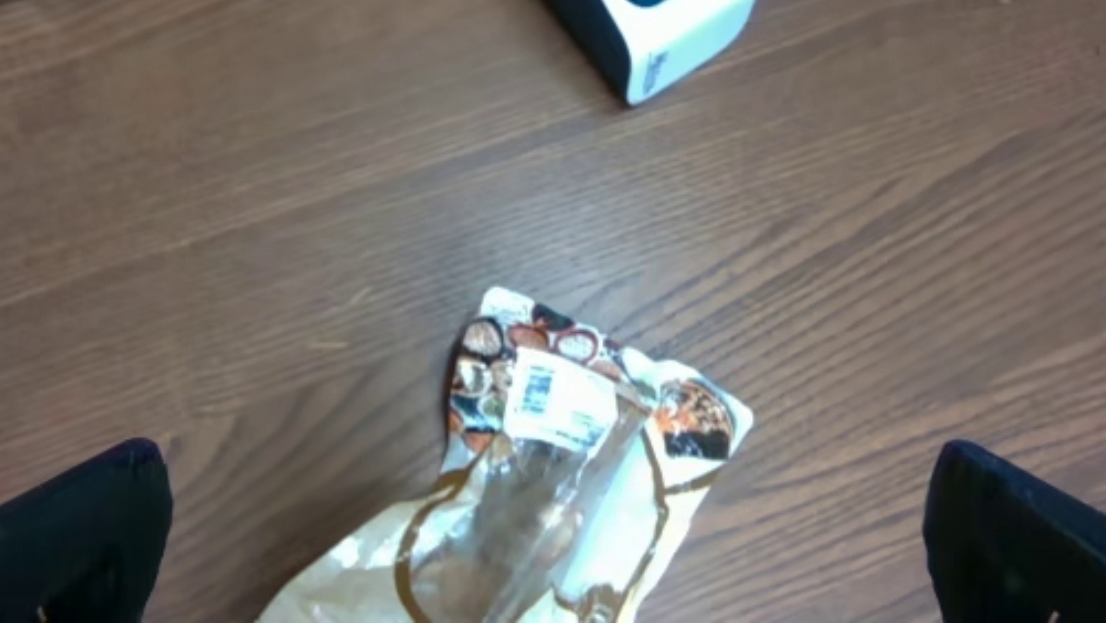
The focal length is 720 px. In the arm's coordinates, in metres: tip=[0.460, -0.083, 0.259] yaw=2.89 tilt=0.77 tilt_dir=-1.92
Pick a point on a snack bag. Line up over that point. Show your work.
Snack bag: at (594, 434)
Where the gripper would land: (481, 464)
Gap right in the picture ≈ 0.052 m
Gap up in the picture ≈ 0.014 m
Picture right, in the arm's axes = (cos(yaw), sin(yaw)) = (cos(2.89), sin(2.89)) = (-0.969, 0.249)
Picture up, in the arm's axes = (-sin(yaw), cos(yaw)) = (-0.249, -0.969)
Move = gap right × picture right + gap up × picture up = 0.052 × (-0.969, 0.249) + 0.014 × (-0.249, -0.969) = (-0.054, -0.001) m
Target = tip + move = (0.460, -0.083) + (-0.054, -0.001) = (0.406, -0.084) m
Distance to move = √((-0.054)² + (-0.001)²) = 0.054 m
Lined up already (within 0.02 m)? 0.054 ≥ 0.02, so no
